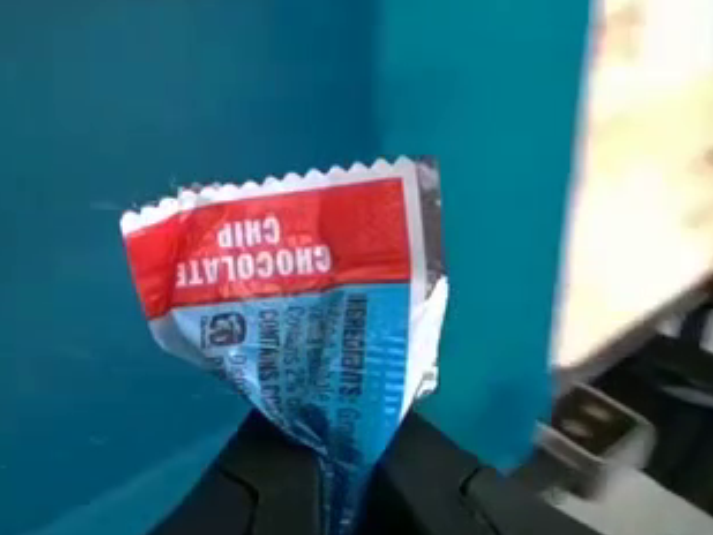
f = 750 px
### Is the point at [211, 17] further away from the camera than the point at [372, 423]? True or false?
true

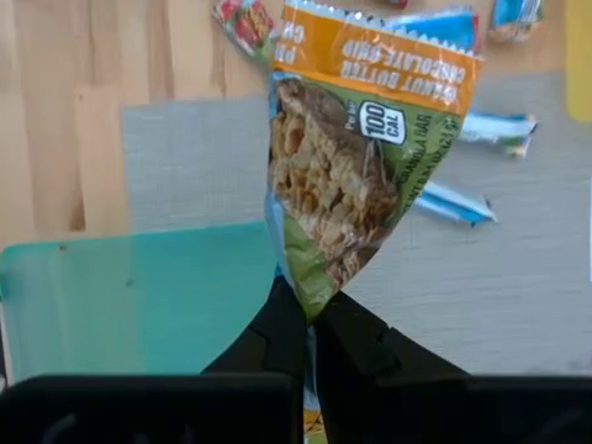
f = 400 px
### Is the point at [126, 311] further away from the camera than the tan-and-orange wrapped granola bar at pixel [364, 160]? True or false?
true

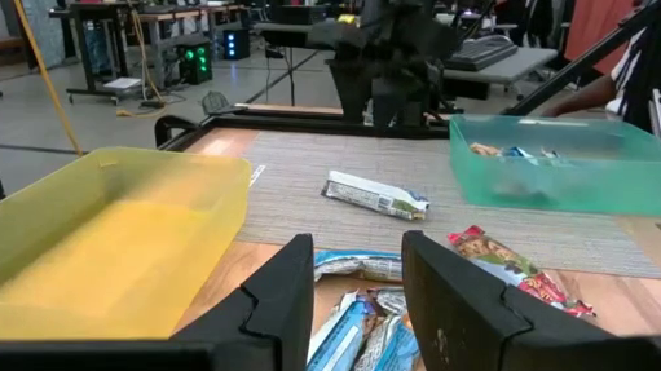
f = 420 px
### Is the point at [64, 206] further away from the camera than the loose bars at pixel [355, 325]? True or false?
true

